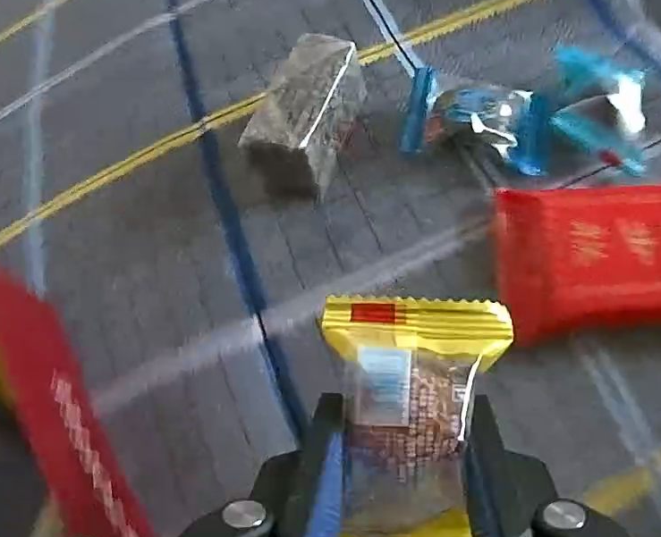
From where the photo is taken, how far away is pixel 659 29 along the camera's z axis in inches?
9.06

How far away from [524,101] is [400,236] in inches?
3.04

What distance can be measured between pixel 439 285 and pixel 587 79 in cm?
11.1

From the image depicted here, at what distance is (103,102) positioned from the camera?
0.29 metres

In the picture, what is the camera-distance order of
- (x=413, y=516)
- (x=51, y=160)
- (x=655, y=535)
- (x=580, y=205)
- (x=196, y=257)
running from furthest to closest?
(x=51, y=160), (x=196, y=257), (x=580, y=205), (x=655, y=535), (x=413, y=516)

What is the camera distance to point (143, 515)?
0.18m

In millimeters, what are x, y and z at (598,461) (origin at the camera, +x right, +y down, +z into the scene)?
(88, 66, 161)

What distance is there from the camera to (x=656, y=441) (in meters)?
0.16

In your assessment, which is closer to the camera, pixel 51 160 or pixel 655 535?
pixel 655 535

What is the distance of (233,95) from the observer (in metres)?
0.27

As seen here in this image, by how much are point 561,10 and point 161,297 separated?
0.796 feet

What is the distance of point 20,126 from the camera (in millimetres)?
305

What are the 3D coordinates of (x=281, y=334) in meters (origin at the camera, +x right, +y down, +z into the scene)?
(-0.019, 0.025, 0.206)

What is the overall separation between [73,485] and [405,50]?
9.39 inches

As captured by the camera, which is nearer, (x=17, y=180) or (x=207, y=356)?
(x=207, y=356)

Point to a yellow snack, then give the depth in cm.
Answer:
[411,397], 10.9 cm

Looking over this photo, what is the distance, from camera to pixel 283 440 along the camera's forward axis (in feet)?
0.62

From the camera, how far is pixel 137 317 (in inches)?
8.80
